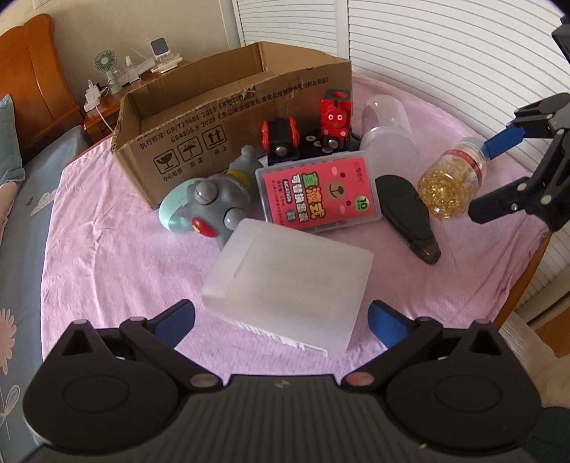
does the camera sit more than 0.1 m from point (273, 387)
Yes or no? no
Along the viewing direction, how far away is point (435, 245)? roughly 0.167 m
How far from point (204, 42) is point (253, 127)? roughly 1.228 m
What's the distance from my viewpoint to point (199, 266)? roughly 0.197 m
